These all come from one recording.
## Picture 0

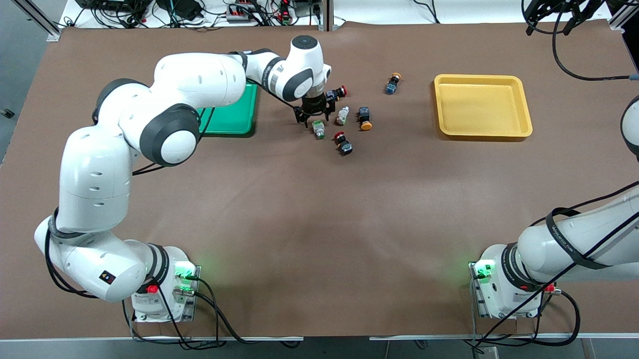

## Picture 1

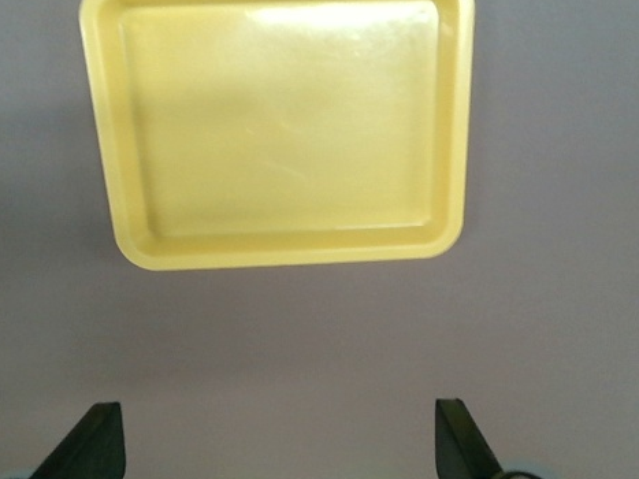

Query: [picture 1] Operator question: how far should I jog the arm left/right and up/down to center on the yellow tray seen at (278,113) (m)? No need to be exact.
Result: 0.02 left, 0.12 up
